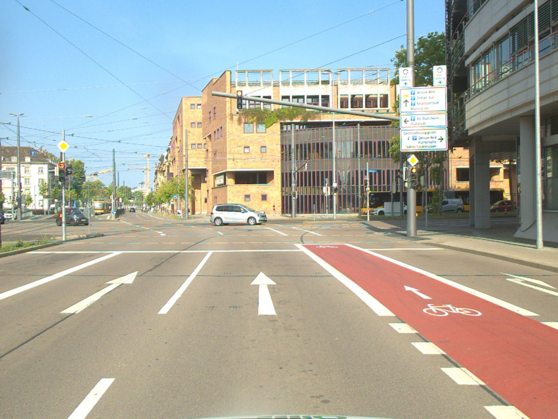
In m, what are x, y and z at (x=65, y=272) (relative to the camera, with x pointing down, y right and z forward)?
(1.34, -4.78, 12.55)

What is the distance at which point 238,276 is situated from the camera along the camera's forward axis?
11.9m

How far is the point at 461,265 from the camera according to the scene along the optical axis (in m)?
14.1

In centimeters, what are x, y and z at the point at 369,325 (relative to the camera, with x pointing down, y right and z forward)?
(142, 116, 727)

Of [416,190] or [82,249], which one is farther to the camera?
[416,190]

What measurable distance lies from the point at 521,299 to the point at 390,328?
3.38m

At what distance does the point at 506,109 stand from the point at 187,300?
626 inches

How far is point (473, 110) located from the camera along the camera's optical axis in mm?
24609

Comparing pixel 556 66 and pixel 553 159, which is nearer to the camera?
pixel 556 66

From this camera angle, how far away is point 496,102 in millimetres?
21504

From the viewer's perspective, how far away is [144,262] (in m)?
14.7

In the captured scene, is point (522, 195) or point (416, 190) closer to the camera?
point (522, 195)

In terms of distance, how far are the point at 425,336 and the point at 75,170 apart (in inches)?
827

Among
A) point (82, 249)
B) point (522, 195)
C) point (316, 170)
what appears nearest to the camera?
point (82, 249)

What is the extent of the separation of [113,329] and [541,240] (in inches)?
570

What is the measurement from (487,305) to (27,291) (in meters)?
7.62

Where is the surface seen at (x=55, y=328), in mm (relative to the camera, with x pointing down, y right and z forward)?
(1400, -2767, 6951)

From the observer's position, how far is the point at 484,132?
24.9 m

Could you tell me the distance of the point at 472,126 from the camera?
24.9 metres

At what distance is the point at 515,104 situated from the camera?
1975 cm

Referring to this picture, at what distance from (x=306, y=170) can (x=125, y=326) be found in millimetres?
73464

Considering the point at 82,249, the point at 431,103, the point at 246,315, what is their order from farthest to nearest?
the point at 431,103, the point at 82,249, the point at 246,315

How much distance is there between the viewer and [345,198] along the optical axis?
78467mm
